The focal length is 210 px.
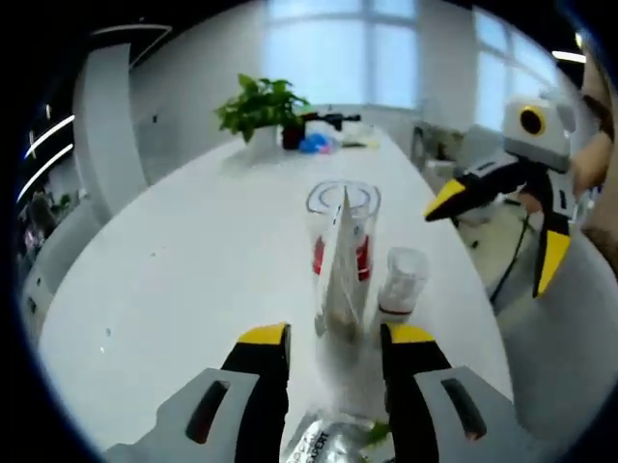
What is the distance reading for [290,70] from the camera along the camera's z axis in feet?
5.04

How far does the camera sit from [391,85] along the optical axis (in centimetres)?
160.4

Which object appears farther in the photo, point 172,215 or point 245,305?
point 172,215

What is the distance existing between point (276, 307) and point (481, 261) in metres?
1.67

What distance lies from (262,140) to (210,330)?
29.12 inches

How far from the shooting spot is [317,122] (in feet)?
2.48

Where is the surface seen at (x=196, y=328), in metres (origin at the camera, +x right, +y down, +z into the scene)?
(-0.171, 0.117, 0.205)

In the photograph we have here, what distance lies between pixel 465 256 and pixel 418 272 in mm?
244

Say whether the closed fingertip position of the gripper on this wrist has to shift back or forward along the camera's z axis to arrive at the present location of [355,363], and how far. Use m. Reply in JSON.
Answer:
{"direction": "forward", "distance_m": 0.058}

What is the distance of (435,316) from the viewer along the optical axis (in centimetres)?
21.7

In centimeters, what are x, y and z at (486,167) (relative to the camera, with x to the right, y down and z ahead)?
(15.4, -6.9, 14.9)

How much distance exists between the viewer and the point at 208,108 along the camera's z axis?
169.8cm

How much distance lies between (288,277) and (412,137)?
2.23 m

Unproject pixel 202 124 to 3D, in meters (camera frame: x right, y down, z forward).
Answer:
(-1.503, -1.338, 1.813)

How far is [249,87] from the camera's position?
633 millimetres

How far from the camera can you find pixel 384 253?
0.31 metres

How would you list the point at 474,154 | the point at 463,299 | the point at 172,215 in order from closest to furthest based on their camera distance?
the point at 463,299
the point at 172,215
the point at 474,154

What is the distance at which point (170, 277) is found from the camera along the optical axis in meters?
0.27

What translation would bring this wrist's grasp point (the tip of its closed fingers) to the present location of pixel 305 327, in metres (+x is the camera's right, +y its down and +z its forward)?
(-0.024, 0.052, 0.094)

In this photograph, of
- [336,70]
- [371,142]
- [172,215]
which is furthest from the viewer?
[336,70]

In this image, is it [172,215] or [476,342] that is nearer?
[476,342]

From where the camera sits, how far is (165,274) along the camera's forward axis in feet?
0.90

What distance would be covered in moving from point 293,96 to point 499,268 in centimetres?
184.4

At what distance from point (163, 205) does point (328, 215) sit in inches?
26.31

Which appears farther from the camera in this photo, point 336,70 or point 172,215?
point 336,70

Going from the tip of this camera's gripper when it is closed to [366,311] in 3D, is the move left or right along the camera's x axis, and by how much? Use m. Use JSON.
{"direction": "right", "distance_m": 0.048}

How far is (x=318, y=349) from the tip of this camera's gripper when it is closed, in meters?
0.10
